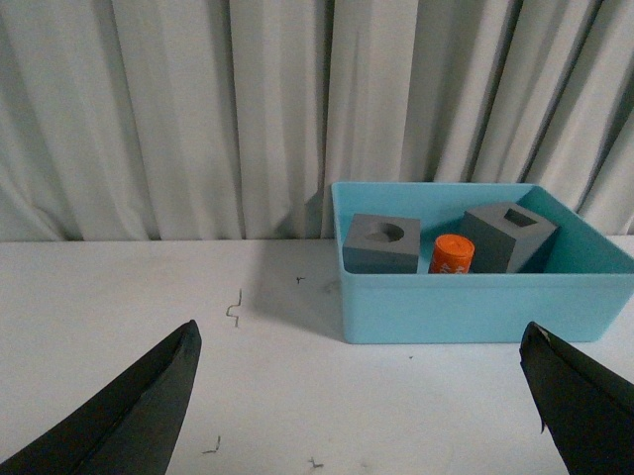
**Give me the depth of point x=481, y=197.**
59.9 cm

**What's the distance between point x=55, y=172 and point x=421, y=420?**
56.9 cm

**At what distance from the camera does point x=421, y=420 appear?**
36.6 cm

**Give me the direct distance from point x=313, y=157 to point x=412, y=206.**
16.9 cm

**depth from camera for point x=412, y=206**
60.2 cm

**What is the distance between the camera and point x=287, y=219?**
62.3 cm

